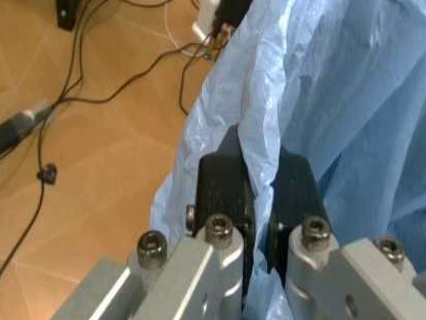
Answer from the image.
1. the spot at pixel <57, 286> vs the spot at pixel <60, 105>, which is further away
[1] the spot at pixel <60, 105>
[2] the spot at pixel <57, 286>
[1]
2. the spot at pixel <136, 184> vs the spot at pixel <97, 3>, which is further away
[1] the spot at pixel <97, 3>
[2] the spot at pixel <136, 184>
[1]
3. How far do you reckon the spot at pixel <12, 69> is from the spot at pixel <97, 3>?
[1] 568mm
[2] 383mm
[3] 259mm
[2]
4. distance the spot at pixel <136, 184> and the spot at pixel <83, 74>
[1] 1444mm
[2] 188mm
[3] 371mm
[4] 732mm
[3]
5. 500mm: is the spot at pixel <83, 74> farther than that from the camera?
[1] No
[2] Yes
[2]
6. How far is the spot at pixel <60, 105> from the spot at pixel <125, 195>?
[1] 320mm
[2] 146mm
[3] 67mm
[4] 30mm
[1]
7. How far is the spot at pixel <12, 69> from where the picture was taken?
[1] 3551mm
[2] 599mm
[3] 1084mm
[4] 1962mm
[3]
